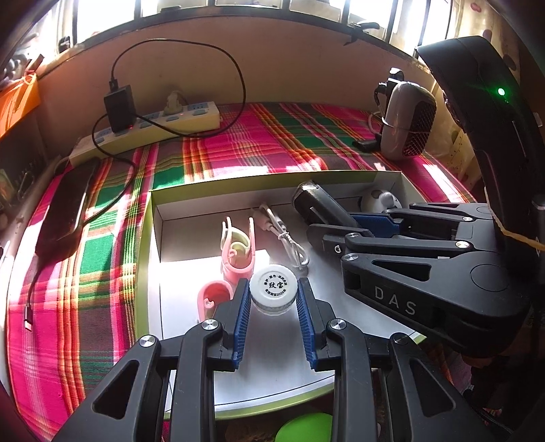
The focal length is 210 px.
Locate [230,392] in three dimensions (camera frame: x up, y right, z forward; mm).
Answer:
(-93, -24, 92)

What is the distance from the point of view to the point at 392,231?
12.6cm

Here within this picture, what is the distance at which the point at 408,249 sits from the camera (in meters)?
0.08

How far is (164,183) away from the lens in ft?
0.64

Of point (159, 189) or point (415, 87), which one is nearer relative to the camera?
point (159, 189)

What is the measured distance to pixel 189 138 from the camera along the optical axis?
0.845 ft

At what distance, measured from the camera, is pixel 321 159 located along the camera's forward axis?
23.9cm

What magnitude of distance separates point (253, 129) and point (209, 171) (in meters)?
0.12

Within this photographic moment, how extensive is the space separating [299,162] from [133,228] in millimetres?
191

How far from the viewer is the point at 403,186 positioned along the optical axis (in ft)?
0.62

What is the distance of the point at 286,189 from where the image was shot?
6.71 inches

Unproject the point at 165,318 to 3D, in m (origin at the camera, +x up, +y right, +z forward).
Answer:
(-0.056, -0.069, 0.114)

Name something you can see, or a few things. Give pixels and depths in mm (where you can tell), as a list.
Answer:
- white cable (286, 238)
- power strip (152, 129): 236 mm
- small white-capped bottle (273, 289): 112 mm
- dark phone (65, 211)

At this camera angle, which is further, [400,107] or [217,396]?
[400,107]

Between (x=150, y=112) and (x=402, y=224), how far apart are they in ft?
1.44

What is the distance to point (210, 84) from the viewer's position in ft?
1.04

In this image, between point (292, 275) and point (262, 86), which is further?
point (262, 86)

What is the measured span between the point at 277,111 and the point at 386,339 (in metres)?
0.40
